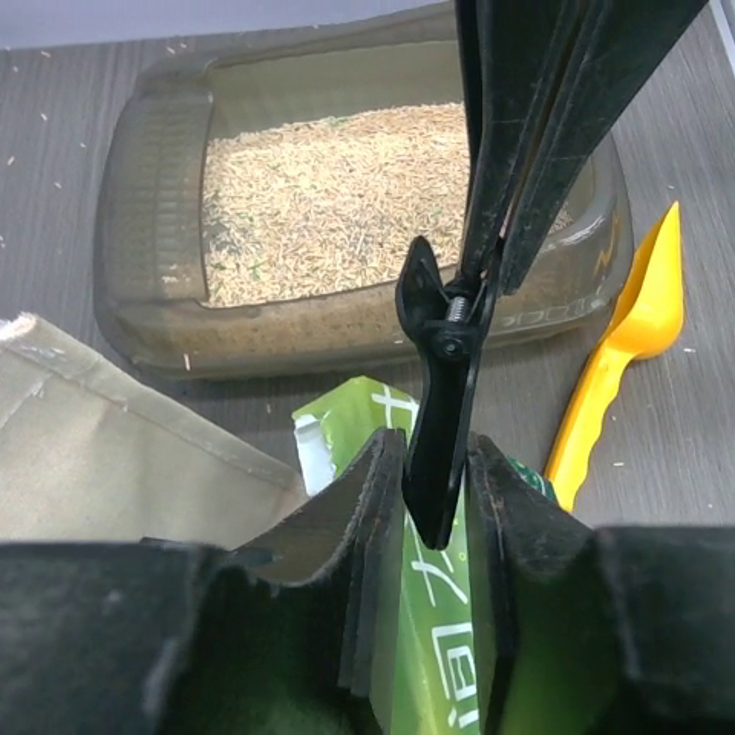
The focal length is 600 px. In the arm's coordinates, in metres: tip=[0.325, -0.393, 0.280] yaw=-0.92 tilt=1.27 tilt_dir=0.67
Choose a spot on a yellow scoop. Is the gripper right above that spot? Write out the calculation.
Yellow scoop: pixel (648, 320)
Going straight down, the gripper lands at: (433, 444)
Offset right in the image ≈ 0.124 m
Offset up in the image ≈ 0.137 m
Image right, in the arm's axes = (cos(yaw), sin(yaw)) = (cos(-0.92), sin(-0.92)) = (0.606, -0.796)
Image up, in the arm's axes = (-sin(yaw), cos(yaw)) = (0.796, 0.606)
Move = offset right × image right + offset up × image up = 0.124 × (0.606, -0.796) + 0.137 × (0.796, 0.606) = (0.184, -0.016) m
Target = tip + move = (0.325, -0.393) + (0.184, -0.016) = (0.509, -0.409) m
Length of the move = √(0.184² + (-0.016)²) = 0.185 m
Lined up (within 0.02 m)? 0.185 ≥ 0.02, so no
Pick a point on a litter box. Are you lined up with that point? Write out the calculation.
Litter box: pixel (395, 60)
Going straight down, the gripper lands at: (433, 444)
Offset right in the image ≈ -0.044 m
Offset up in the image ≈ 0.368 m
Image right, in the arm's axes = (cos(yaw), sin(yaw)) = (cos(-0.92), sin(-0.92)) = (0.606, -0.796)
Image up, in the arm's axes = (-sin(yaw), cos(yaw)) = (0.796, 0.606)
Move = offset right × image right + offset up × image up = -0.044 × (0.606, -0.796) + 0.368 × (0.796, 0.606) = (0.266, 0.258) m
Target = tip + move = (0.325, -0.393) + (0.266, 0.258) = (0.591, -0.135) m
Length of the move = √(0.266² + 0.258²) = 0.371 m
Lined up (within 0.02 m)? 0.371 ≥ 0.02, so no
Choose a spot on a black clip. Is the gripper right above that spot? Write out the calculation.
Black clip: pixel (447, 317)
Going straight down, the gripper lands at: (433, 444)
Offset right in the image ≈ 0.005 m
Offset up in the image ≈ 0.024 m
Image right, in the arm's axes = (cos(yaw), sin(yaw)) = (cos(-0.92), sin(-0.92)) = (0.606, -0.796)
Image up, in the arm's axes = (-sin(yaw), cos(yaw)) = (0.796, 0.606)
Move = offset right × image right + offset up × image up = 0.005 × (0.606, -0.796) + 0.024 × (0.796, 0.606) = (0.022, 0.011) m
Target = tip + move = (0.325, -0.393) + (0.022, 0.011) = (0.347, -0.382) m
Length of the move = √(0.022² + 0.011²) = 0.025 m
Lined up (within 0.02 m)? 0.025 ≥ 0.02, so no
